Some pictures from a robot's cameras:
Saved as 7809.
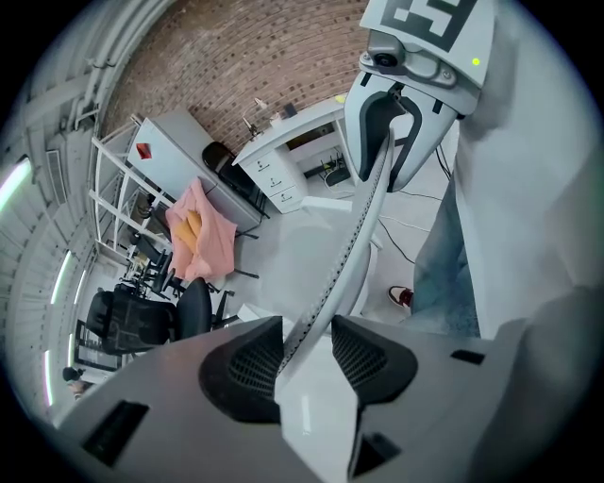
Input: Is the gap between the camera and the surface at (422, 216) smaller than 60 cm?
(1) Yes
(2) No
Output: 2
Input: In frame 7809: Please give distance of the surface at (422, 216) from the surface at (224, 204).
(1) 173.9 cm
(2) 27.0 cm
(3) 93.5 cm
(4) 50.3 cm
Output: 1
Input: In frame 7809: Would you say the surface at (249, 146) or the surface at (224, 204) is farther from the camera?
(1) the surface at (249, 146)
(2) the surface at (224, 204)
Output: 2
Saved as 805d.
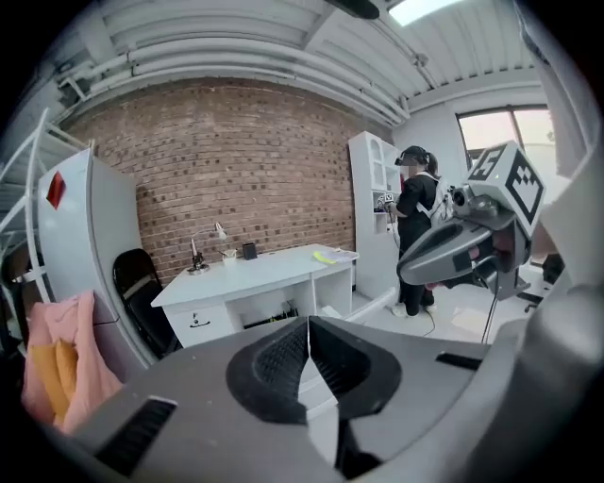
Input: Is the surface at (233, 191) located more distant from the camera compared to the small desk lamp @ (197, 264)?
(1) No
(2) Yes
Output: 2
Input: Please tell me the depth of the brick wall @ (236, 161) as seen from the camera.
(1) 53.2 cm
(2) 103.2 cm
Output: 2
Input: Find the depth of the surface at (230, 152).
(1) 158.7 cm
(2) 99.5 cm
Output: 2
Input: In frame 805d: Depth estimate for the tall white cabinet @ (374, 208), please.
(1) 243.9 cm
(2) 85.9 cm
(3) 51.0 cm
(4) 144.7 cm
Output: 4
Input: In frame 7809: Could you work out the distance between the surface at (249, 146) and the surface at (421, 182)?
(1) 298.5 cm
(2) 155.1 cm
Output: 2
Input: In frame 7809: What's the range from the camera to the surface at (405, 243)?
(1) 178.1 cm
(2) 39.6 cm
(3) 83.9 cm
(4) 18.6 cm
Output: 3
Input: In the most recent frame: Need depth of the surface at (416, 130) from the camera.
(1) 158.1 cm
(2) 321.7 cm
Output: 1
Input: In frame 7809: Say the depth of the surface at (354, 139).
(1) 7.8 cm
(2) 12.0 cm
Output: 2
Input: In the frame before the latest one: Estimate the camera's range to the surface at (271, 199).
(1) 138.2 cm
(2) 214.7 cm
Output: 1
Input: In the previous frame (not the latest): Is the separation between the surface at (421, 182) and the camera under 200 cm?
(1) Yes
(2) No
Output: 1
